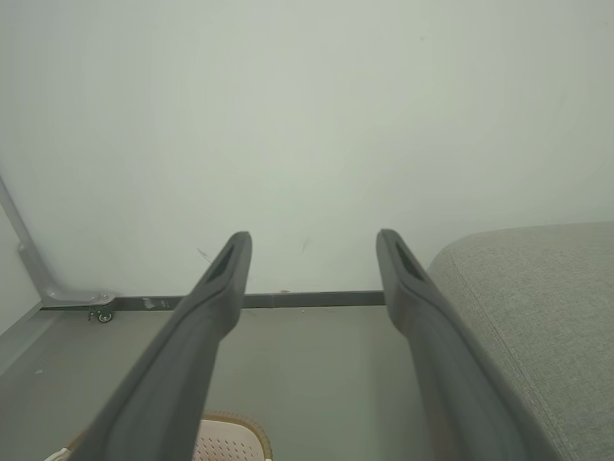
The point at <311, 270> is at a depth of 82.4cm.
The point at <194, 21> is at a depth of 60.6cm.
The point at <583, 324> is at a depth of 27.9cm.
